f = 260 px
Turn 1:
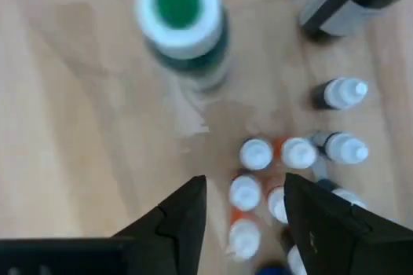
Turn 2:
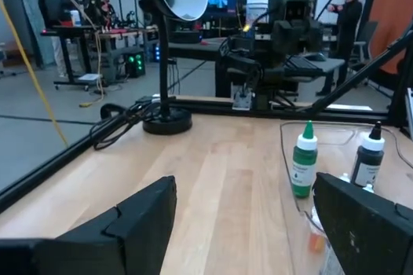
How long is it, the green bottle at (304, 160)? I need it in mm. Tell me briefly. 120 mm, roughly.
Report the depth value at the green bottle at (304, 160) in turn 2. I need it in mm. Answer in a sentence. That's 371 mm.
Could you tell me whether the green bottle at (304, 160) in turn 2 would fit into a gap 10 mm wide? no
